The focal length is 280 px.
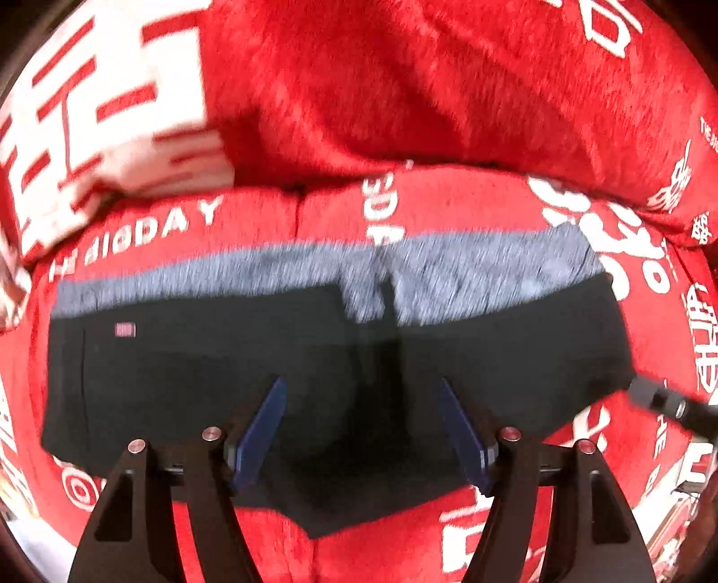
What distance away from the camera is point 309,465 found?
0.168 metres

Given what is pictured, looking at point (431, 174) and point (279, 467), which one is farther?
point (431, 174)

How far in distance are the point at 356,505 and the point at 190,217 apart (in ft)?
0.983

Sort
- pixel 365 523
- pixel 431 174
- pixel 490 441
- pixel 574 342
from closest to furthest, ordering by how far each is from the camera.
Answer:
1. pixel 490 441
2. pixel 365 523
3. pixel 574 342
4. pixel 431 174

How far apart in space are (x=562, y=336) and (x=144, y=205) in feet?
1.501

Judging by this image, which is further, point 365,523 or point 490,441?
point 365,523

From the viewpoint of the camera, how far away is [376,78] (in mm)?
168

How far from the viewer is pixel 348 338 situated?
0.202 m

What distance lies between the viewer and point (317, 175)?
9.86 inches

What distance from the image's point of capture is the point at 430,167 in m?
0.272

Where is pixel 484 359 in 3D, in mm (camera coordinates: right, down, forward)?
(97, 43, 198)

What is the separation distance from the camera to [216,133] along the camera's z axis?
0.553ft

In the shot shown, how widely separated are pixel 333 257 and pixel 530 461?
191mm

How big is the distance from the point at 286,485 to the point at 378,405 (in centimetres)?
9.0

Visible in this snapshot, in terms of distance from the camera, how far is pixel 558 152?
220 millimetres

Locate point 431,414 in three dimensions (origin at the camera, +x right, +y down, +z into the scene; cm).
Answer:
(5.2, 7.9, 18.5)

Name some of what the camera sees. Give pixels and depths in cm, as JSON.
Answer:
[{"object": "red sofa cover", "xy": [440, 90], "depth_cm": 17.2}]

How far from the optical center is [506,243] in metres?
0.229
